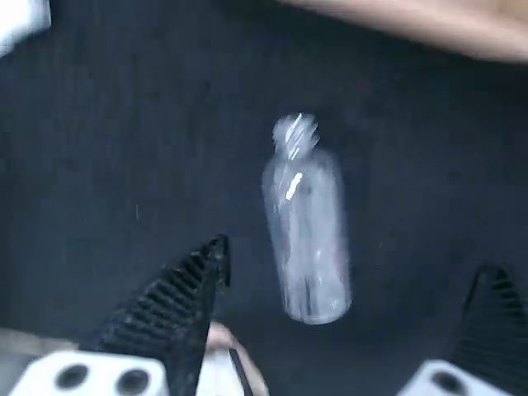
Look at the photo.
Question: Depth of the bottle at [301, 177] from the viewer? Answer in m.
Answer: The camera is 0.213 m from the bottle at [301, 177].

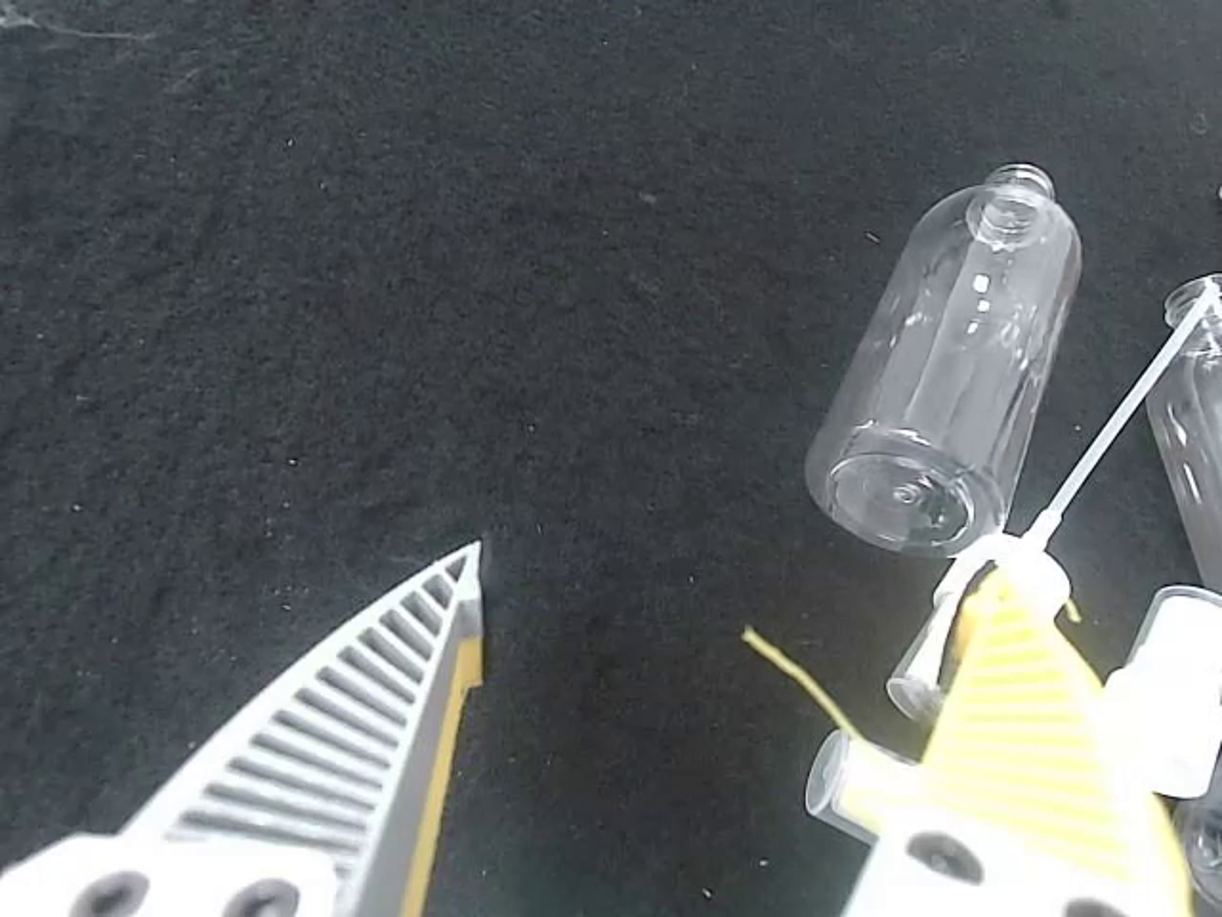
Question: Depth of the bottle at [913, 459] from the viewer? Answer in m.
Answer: The camera is 0.171 m from the bottle at [913, 459].

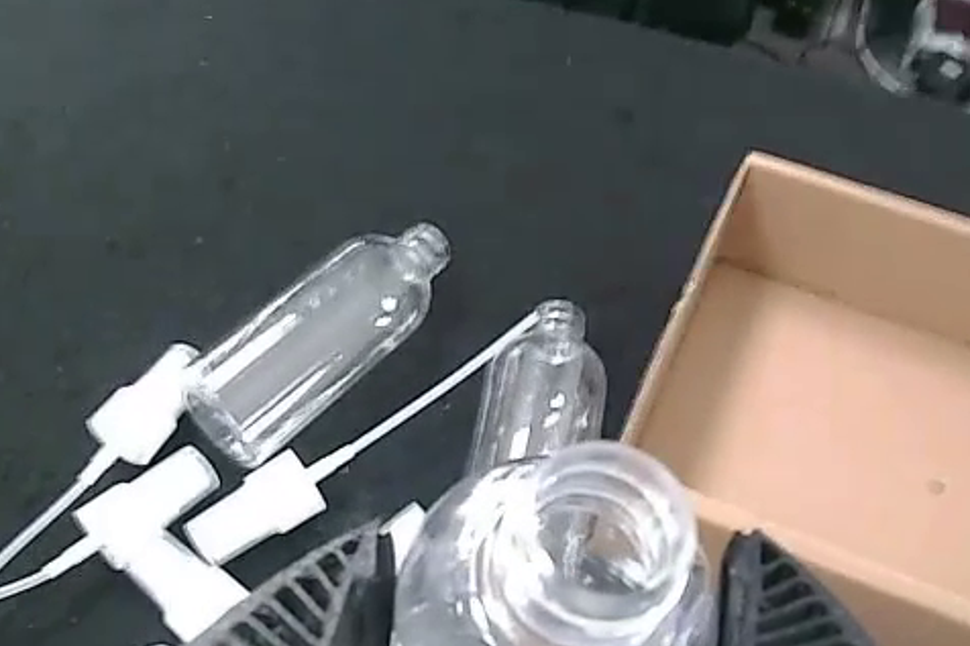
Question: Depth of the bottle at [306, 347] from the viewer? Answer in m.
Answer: The camera is 0.312 m from the bottle at [306, 347].

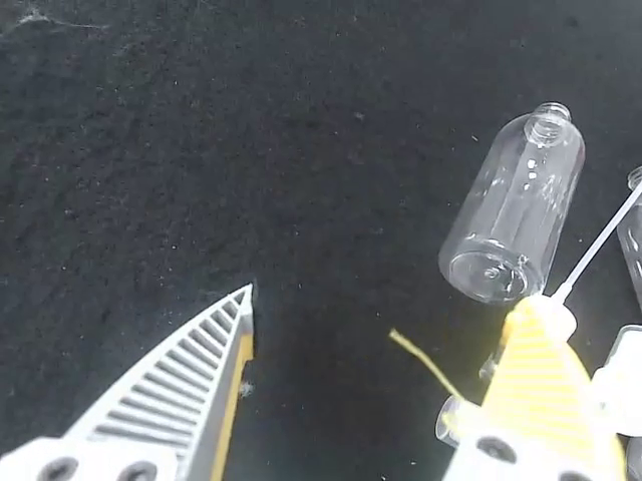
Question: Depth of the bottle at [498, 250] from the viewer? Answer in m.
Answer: The camera is 0.173 m from the bottle at [498, 250].

